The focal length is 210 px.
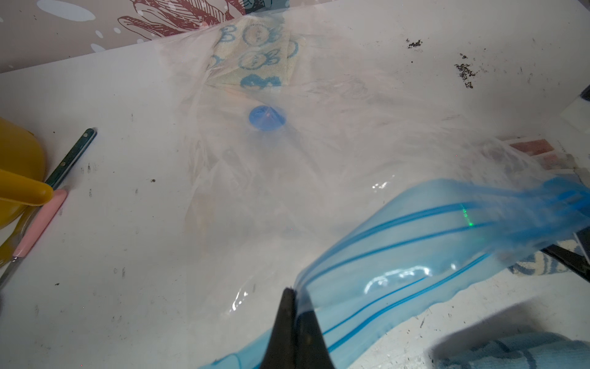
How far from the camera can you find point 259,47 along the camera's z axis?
361 millimetres

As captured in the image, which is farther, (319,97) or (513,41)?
(513,41)

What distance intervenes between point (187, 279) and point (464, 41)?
0.55 meters

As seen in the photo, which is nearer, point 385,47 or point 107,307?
point 107,307

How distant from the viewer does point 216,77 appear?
341mm

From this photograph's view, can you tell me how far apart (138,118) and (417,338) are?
45.7cm

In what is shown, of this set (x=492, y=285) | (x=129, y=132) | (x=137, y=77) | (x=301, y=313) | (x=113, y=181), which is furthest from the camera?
(x=137, y=77)

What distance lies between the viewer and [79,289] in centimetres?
24.4

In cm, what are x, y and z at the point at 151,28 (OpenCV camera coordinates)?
(-26.5, -26.4, 38.3)

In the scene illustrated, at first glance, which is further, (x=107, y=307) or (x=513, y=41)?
(x=513, y=41)

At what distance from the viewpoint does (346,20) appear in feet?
1.24

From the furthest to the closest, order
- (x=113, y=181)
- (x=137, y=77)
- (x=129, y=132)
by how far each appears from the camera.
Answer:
(x=137, y=77), (x=129, y=132), (x=113, y=181)

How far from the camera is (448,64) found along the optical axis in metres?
0.34

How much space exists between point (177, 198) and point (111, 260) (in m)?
0.10

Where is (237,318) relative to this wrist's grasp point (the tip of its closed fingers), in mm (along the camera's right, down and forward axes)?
(-63, 93, 136)

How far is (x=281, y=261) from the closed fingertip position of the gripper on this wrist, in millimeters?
160

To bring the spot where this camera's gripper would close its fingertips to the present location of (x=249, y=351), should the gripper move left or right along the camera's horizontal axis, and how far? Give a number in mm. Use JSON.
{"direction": "left", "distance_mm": 47}

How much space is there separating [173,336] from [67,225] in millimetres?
198

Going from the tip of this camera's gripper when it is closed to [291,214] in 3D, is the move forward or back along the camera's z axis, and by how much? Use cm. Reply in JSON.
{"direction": "forward", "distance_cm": 17.1}

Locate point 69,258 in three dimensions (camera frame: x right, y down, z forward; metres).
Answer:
(-0.277, 0.090, 0.255)

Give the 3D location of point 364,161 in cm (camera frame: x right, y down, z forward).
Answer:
(9.9, -2.5, 28.8)

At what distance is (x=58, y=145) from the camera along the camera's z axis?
30.6 centimetres

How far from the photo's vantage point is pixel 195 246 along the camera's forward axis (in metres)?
0.26

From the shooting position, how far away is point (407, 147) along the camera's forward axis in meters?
0.29

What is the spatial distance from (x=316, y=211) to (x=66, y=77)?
0.47 m

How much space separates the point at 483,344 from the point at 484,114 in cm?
28.4

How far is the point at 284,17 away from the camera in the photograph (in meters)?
0.38
